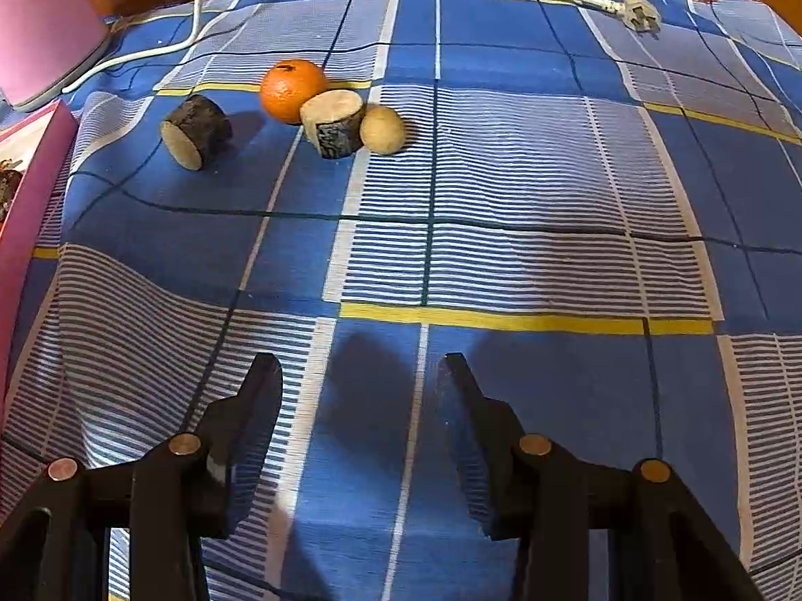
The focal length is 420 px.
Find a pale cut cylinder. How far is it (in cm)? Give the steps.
Position in the image: (331, 116)
Edge pixels: (303, 124), (359, 124)
Apparent size = 359 - 303 = 56 px
Physical size ≈ 2.8 cm
Depth = focal length × physical size / apparent size = 420 × 2.8 / 56 = 21.0 cm
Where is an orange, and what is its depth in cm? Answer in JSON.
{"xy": [292, 81], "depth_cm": 21.3}
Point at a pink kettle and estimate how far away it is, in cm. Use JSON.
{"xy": [29, 22], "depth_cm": 26.6}
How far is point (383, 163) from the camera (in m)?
0.21
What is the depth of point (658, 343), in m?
0.13
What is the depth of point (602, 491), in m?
0.06
